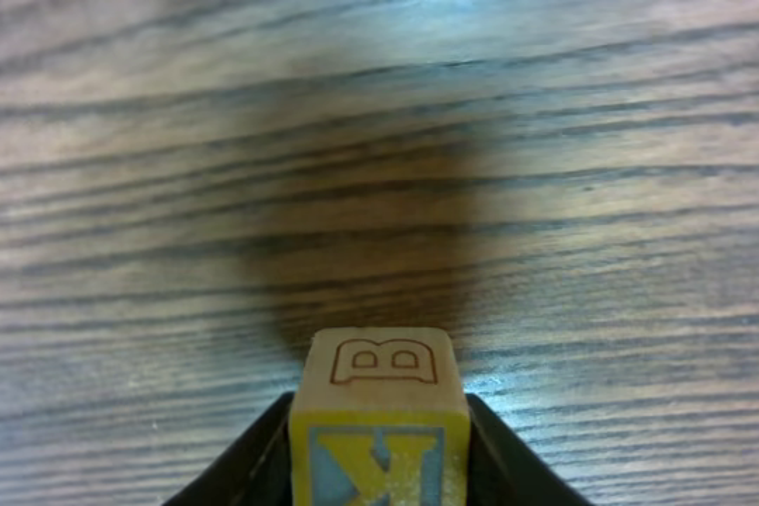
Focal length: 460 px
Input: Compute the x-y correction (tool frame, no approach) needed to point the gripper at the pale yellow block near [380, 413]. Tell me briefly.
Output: Adjust 0.1 cm to the right and 1.6 cm up.
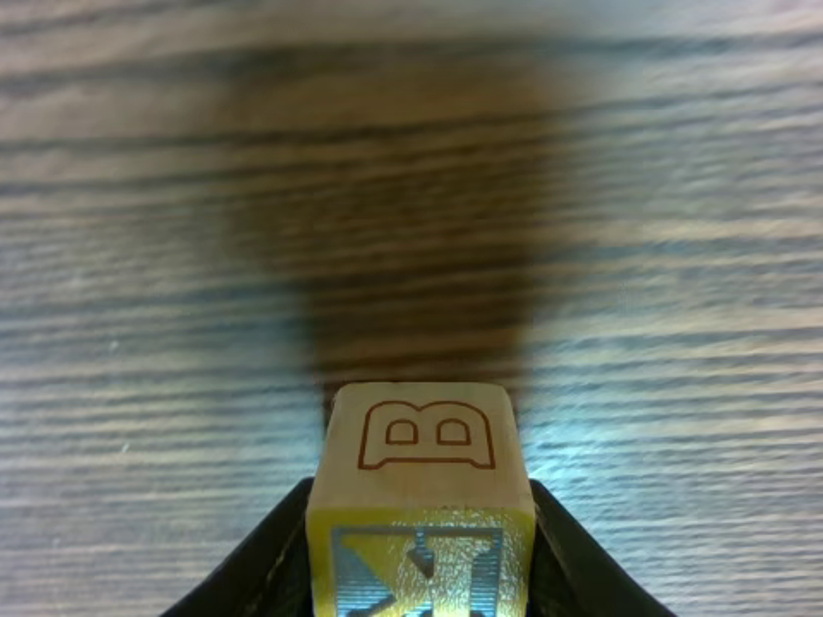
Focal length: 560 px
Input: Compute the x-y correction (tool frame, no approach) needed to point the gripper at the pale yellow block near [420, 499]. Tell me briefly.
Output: Adjust 0.1 cm to the right and 1.6 cm up.
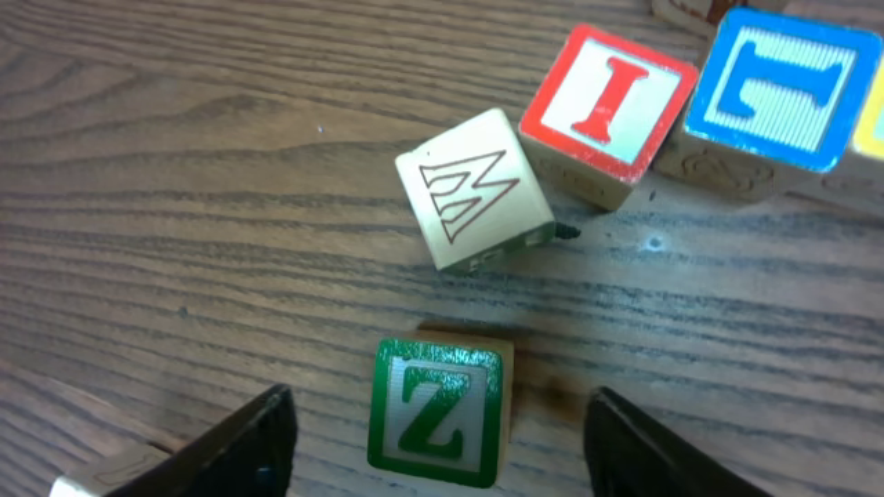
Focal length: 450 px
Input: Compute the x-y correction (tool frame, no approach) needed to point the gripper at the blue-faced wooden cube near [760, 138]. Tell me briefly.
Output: Adjust 6.7 cm to the right and 5.3 cm up.
